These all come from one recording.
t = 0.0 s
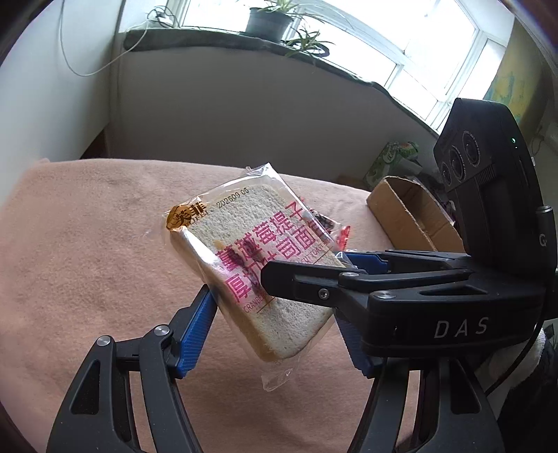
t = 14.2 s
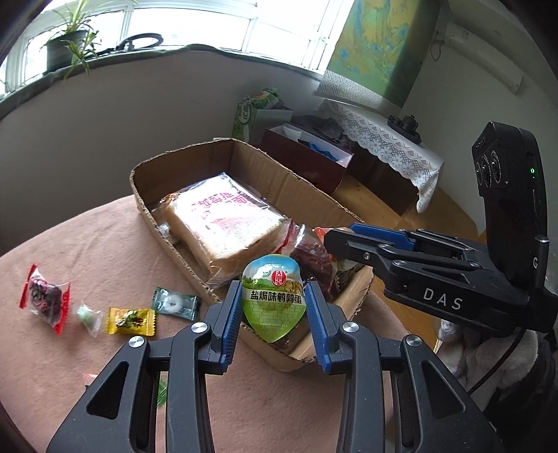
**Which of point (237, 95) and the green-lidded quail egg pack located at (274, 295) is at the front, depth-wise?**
The green-lidded quail egg pack located at (274, 295).

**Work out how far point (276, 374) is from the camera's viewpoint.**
Around 15.7 centimetres.

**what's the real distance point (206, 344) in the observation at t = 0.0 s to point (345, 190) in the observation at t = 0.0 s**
Around 33.4 centimetres.

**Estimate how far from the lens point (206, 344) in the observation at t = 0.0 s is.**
Around 15.1 centimetres.

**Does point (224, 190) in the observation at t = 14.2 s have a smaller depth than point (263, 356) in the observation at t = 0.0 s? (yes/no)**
No.

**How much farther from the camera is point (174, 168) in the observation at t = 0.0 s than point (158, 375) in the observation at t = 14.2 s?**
20.1 centimetres.

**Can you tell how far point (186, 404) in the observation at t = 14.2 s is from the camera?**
Around 4.1 centimetres.

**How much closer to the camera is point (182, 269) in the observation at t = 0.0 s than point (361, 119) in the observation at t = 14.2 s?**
70.8 centimetres.

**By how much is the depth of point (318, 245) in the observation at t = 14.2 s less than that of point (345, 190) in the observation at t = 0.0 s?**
15.5 centimetres.

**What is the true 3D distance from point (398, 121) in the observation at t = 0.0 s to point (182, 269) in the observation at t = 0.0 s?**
Around 97.4 centimetres.

